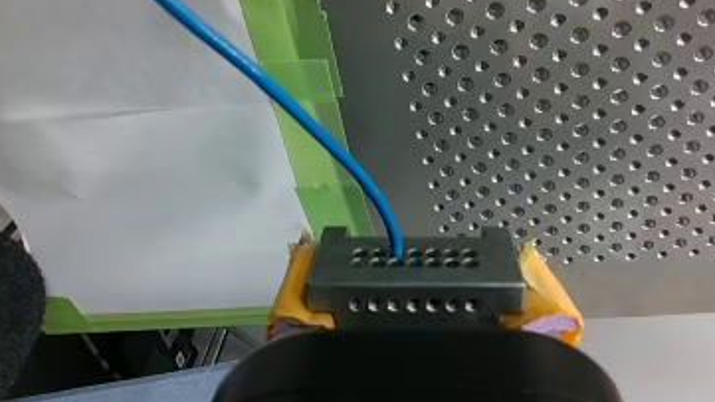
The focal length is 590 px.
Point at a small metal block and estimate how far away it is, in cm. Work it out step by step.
Location: (452, 286)
Edge pixels: (309, 278), (521, 278)
Apparent size = 521 - 309 = 212 px
Actual size ≈ 4.0 cm
Depth = focal length * actual size / apparent size = 590 * 4.0 / 212 = 11.1 cm
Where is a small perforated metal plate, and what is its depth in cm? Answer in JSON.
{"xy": [581, 103], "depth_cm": 33.2}
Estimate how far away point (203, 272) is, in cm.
46.9
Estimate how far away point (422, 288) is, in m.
0.110
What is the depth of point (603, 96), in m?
0.325
